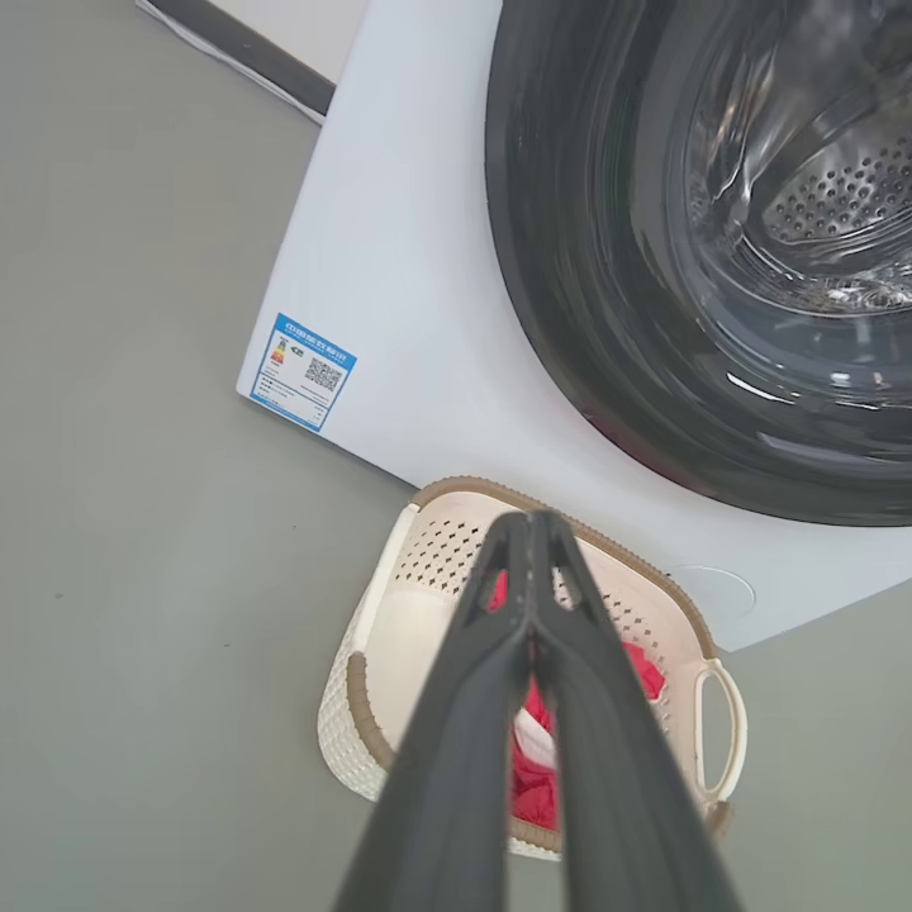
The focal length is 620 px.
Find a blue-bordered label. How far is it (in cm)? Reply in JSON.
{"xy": [307, 365], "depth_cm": 54.6}
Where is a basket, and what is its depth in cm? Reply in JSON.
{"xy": [408, 599], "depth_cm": 57.3}
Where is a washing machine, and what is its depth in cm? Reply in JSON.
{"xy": [802, 276], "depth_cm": 44.5}
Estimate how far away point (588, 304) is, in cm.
42.5
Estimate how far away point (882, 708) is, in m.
0.858
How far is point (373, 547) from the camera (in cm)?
58.8
